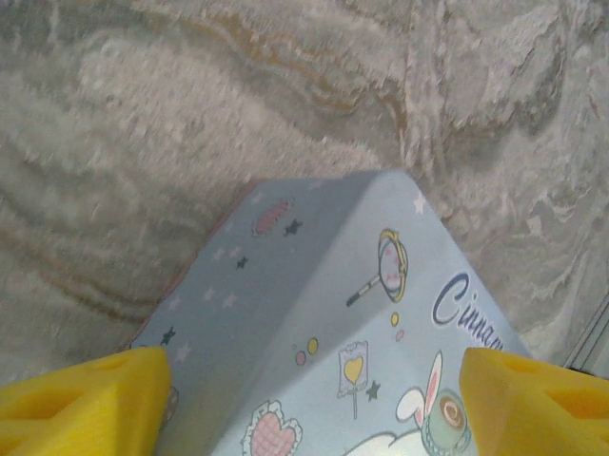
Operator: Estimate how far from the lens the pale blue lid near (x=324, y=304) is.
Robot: 92 millimeters
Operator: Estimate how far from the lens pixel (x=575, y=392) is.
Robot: 69 millimeters
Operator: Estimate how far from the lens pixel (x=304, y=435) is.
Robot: 93 millimeters
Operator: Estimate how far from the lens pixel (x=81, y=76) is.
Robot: 120 millimeters
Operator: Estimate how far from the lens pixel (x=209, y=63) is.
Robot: 146 millimeters
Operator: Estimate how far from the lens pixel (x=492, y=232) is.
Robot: 300 millimeters
